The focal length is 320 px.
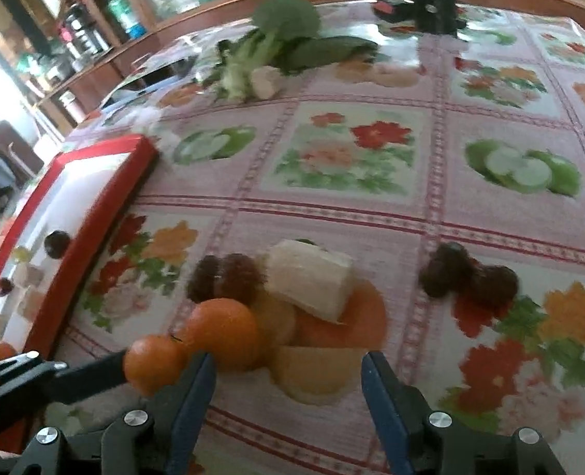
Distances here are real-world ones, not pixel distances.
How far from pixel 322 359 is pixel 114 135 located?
0.393 m

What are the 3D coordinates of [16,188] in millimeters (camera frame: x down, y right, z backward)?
(-728, -3303, -2743)

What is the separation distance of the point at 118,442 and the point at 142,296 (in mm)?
138

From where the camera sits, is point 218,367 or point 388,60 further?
point 388,60

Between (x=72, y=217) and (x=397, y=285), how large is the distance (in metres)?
0.307

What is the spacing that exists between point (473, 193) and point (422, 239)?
47 mm

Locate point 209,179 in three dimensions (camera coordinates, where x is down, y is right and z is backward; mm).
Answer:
(-44, -61, -230)

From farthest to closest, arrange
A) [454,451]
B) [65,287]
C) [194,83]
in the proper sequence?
[194,83] > [65,287] > [454,451]

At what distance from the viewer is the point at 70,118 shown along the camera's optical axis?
63.54 inches

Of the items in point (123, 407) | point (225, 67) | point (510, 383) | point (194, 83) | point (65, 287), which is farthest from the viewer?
point (194, 83)

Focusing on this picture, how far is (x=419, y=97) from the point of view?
0.226 meters

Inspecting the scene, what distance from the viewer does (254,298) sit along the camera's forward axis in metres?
0.158

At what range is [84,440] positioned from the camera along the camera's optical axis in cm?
6.0

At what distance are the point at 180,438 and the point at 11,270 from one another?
1.206 ft

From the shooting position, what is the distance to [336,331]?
140 mm

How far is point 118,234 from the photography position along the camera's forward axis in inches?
9.02

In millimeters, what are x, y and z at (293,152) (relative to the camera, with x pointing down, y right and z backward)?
(-60, 1, -219)

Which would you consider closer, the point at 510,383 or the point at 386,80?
the point at 510,383

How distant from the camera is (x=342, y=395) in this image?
0.400 feet

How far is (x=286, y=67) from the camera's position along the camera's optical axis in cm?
30.7

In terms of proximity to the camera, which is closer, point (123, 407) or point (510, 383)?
point (510, 383)

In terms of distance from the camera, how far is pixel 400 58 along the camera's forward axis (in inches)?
10.78
